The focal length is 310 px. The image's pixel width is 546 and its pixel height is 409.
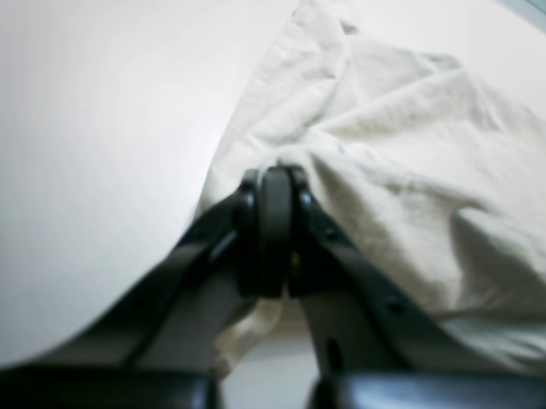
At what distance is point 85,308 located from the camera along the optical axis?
0.609ft

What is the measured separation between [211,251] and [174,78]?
229 millimetres

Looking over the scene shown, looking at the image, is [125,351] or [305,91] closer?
[125,351]

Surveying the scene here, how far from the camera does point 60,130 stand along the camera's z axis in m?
0.222

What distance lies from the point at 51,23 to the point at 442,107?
0.369 metres

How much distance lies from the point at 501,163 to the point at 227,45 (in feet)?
0.990

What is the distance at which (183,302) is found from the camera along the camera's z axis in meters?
0.065

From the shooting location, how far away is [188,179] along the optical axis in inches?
9.13

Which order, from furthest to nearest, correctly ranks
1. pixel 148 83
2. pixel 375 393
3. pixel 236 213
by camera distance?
pixel 148 83
pixel 236 213
pixel 375 393

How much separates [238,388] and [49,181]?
0.613 ft

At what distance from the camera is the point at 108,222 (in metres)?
0.207

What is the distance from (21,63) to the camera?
0.770ft

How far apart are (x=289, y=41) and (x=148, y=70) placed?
141mm

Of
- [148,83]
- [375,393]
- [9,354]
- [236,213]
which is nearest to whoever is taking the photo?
[375,393]

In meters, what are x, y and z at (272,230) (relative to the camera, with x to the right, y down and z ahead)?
(0.000, 0.008, 0.100)

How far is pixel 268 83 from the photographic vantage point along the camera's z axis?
282 mm

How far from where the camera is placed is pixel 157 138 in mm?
238

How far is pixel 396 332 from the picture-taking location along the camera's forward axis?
56 mm

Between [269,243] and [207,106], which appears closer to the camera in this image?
[269,243]

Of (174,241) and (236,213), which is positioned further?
(174,241)

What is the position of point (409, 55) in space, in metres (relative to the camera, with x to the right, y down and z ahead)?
(0.144, -0.159, 0.332)

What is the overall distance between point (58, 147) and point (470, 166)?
1.185 ft

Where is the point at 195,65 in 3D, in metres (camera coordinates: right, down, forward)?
(-0.069, -0.123, 0.273)
